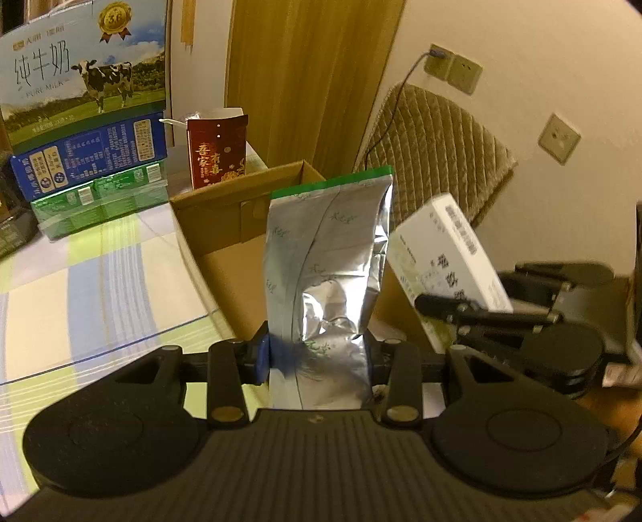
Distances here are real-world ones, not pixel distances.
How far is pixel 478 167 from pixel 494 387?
692 millimetres

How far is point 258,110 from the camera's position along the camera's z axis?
671 mm

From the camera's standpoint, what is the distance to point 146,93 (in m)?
0.328

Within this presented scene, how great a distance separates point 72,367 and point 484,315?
459 millimetres

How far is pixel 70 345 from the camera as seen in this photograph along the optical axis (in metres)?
0.300

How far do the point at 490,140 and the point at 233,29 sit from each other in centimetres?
61.4

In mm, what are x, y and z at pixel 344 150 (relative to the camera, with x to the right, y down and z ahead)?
(87, -368, 962)

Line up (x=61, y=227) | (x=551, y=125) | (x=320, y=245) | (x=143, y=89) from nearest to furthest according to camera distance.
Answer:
1. (x=320, y=245)
2. (x=143, y=89)
3. (x=61, y=227)
4. (x=551, y=125)

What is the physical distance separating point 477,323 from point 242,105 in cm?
68.3

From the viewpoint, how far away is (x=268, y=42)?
0.538 metres

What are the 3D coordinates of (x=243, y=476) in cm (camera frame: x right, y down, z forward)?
(-1.4, 3.9, 4.3)

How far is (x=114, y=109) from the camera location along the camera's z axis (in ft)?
1.036

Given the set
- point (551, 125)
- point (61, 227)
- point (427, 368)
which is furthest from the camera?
point (551, 125)

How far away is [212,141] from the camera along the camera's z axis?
43.4 centimetres

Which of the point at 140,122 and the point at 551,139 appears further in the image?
the point at 551,139

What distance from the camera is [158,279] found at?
0.401 meters

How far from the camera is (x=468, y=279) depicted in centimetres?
18.0

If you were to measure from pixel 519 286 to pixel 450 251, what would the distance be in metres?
0.066

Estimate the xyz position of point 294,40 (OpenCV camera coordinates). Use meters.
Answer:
(-0.057, -0.511, 0.563)

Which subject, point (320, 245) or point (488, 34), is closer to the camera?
point (320, 245)

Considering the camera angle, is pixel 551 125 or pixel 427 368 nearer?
pixel 427 368

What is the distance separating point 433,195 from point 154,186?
652 mm

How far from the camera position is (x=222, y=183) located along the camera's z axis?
1.201 ft
